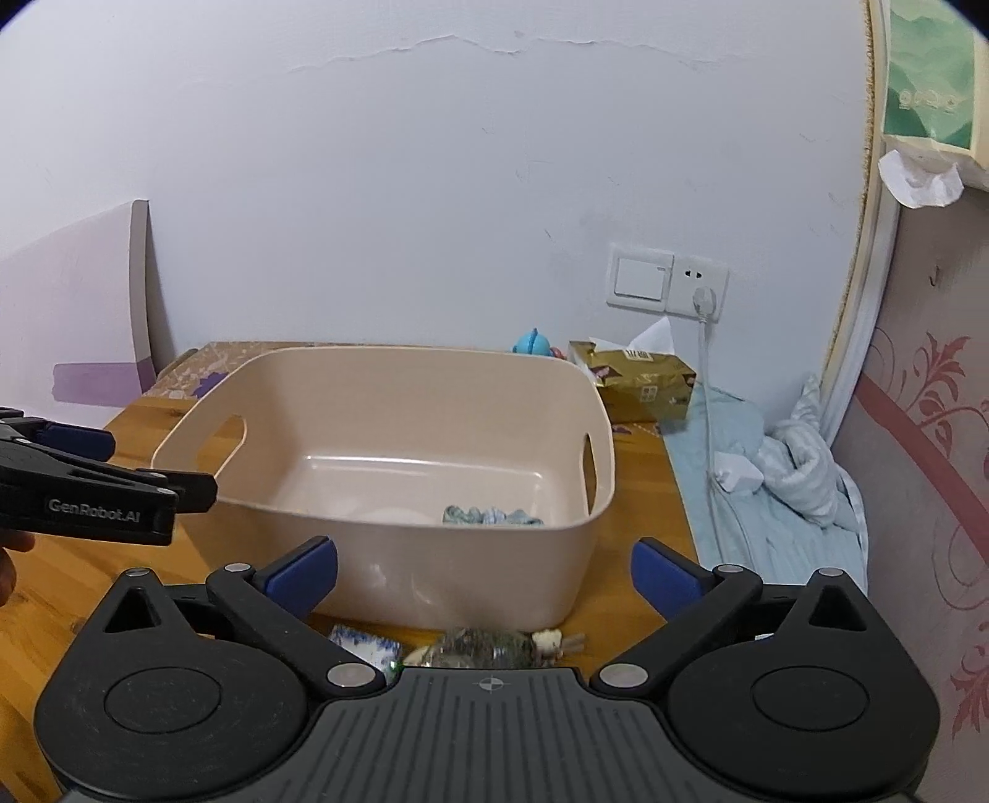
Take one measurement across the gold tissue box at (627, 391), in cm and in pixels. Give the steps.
True size ≈ 8.5 cm
Opposite edges: (623, 423), (634, 351)
Size in the image = √((634 − 623)² + (423 − 351)²) = 73 px
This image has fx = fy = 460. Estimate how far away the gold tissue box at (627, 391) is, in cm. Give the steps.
Distance from the camera = focal length × true size ÷ size in the image = 460 × 8.5 ÷ 73 = 53.6 cm
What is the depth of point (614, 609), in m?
0.309
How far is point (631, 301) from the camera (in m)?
0.606
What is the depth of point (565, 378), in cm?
37.2
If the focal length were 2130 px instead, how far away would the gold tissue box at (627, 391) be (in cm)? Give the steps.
Distance from the camera = focal length × true size ÷ size in the image = 2130 × 8.5 ÷ 73 = 248.0 cm
